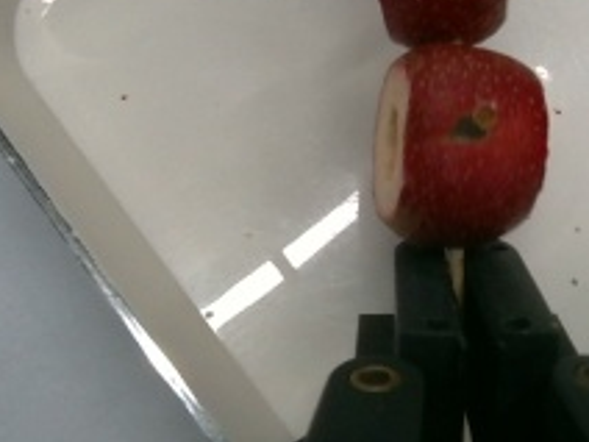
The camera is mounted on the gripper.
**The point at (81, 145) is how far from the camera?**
12.1 cm

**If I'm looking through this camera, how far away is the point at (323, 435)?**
6.1 cm

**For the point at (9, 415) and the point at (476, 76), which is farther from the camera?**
the point at (9, 415)

